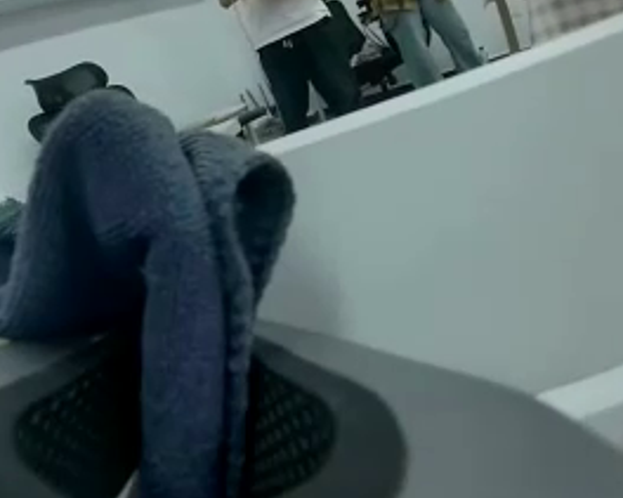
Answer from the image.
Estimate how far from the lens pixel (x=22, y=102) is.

Around 0.97 m.

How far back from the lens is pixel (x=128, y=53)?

Close to 1.41 m.

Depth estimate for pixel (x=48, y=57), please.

Depth: 1.04 m.

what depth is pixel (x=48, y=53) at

It's roughly 1.04 m from the lens.

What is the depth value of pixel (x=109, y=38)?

Its depth is about 1.30 m.

